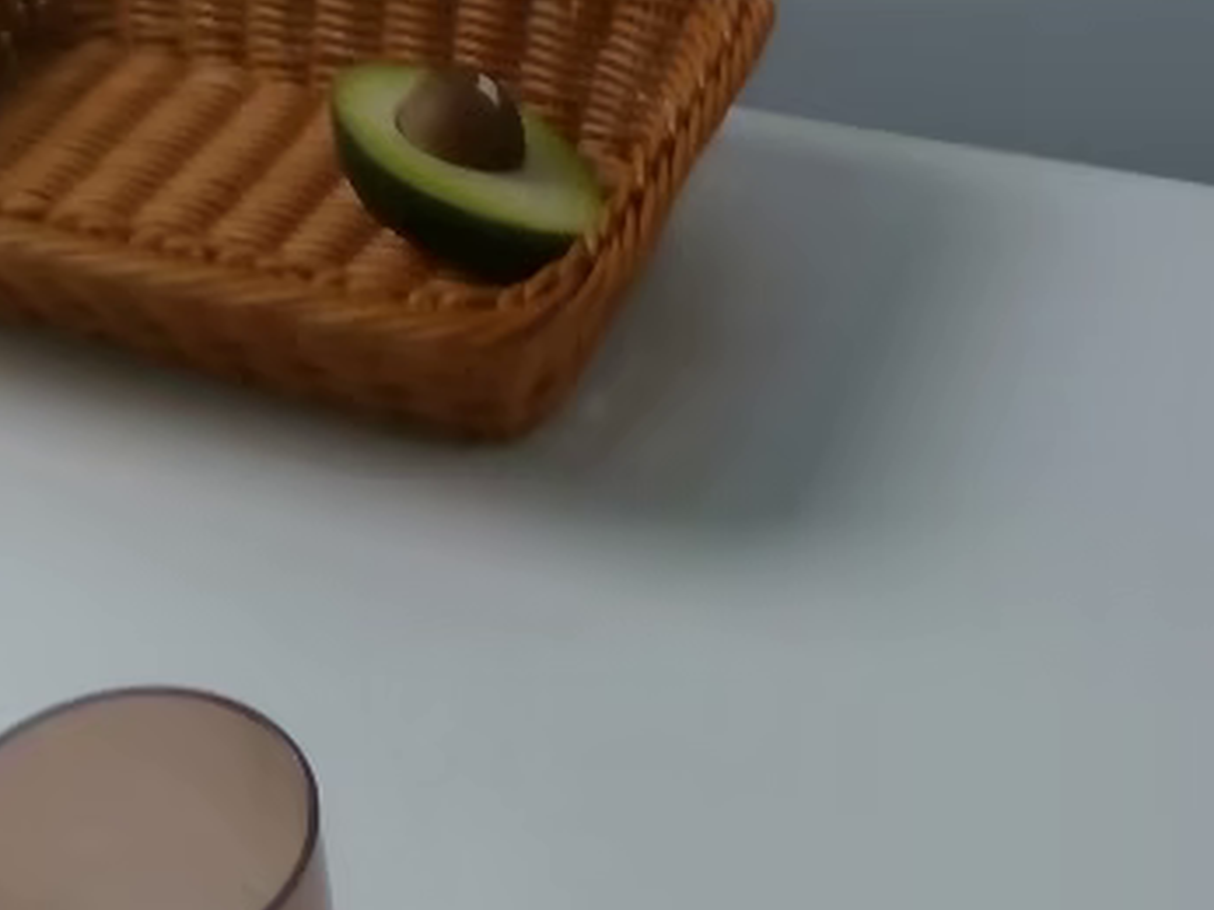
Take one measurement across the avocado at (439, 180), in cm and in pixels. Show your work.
Real size: about 4.8 cm
Edges: (400, 228), (510, 96)
Apparent size = sqrt((510 - 400)^2 + (228 - 96)^2) = 172 px
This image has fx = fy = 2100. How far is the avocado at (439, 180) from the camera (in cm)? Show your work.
Depth = focal length * real size / apparent size = 2100 * 4.8 / 172 = 58.6 cm
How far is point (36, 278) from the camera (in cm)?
57.2
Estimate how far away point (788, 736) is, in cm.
50.6
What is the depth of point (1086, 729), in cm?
50.6
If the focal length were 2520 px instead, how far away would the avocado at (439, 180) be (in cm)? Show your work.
Depth = focal length * real size / apparent size = 2520 * 4.8 / 172 = 70.3 cm
